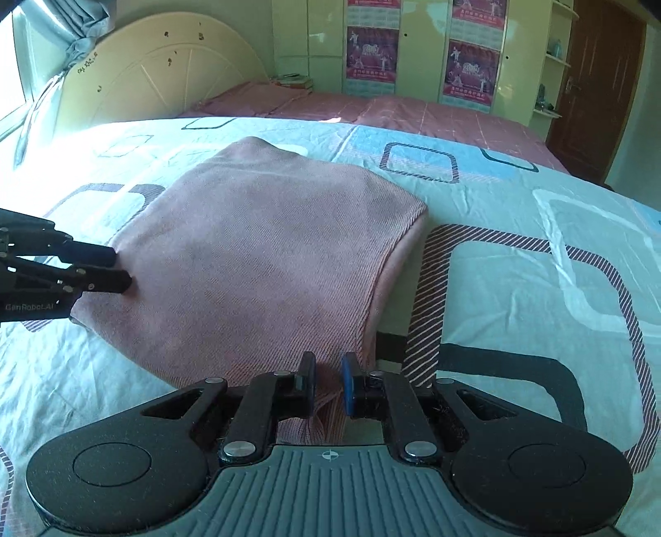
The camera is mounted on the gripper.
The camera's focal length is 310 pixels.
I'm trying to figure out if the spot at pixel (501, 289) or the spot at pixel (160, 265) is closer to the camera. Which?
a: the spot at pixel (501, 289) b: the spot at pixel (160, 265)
b
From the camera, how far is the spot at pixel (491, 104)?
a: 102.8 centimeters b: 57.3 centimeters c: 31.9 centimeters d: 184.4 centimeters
d
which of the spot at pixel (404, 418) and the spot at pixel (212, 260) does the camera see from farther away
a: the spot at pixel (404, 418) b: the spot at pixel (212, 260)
b
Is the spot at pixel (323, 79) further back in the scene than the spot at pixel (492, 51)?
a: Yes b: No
a
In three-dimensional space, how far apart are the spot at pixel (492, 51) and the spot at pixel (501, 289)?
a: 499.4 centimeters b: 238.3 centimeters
b
